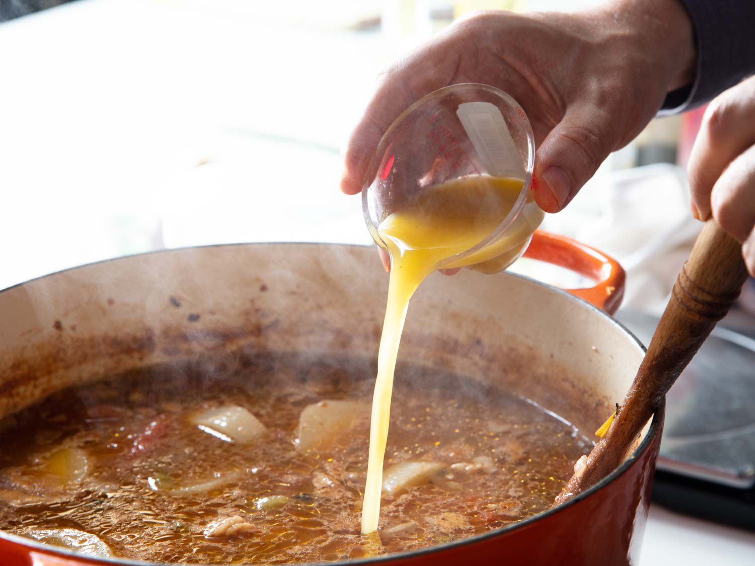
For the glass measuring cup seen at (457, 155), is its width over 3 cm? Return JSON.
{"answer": true}
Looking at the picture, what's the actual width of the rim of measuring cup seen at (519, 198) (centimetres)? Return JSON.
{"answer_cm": 7.6}
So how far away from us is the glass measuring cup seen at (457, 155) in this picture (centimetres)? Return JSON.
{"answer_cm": 51.9}
